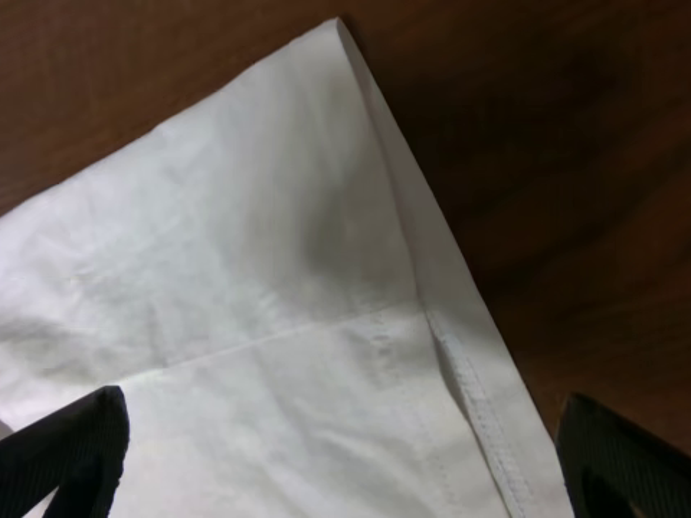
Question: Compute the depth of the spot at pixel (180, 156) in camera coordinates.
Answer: 0.185 m

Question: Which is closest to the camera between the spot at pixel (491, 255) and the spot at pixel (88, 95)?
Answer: the spot at pixel (491, 255)

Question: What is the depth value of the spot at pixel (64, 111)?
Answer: 0.202 m

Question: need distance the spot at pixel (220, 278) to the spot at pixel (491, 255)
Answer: 0.102 m

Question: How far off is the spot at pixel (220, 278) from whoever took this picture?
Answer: 0.184 m

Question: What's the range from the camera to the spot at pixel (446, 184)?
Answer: 0.162 m

